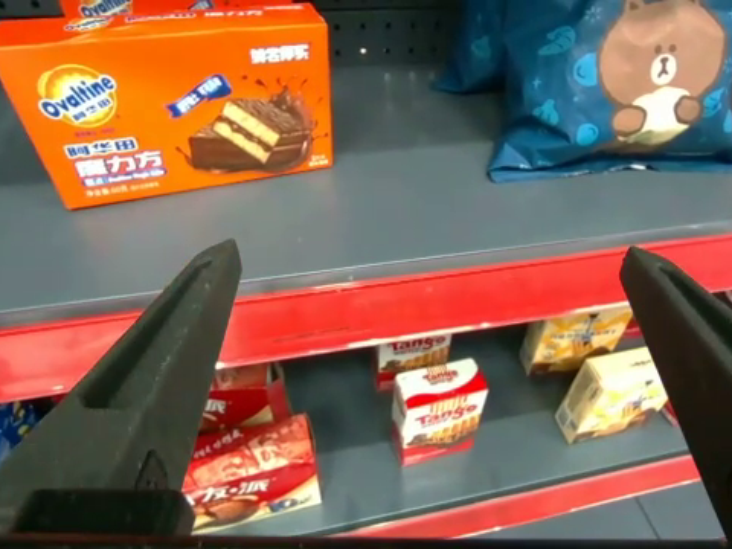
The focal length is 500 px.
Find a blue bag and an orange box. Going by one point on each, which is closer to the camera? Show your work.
Blue bag: pixel (622, 77), depth ≈ 33.1 cm
Orange box: pixel (163, 99), depth ≈ 30.1 cm
Comparison: 30.1 < 33.1
Closer to the camera: orange box
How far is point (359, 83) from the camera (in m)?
0.49
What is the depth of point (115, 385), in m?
0.08
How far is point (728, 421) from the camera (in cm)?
8.3
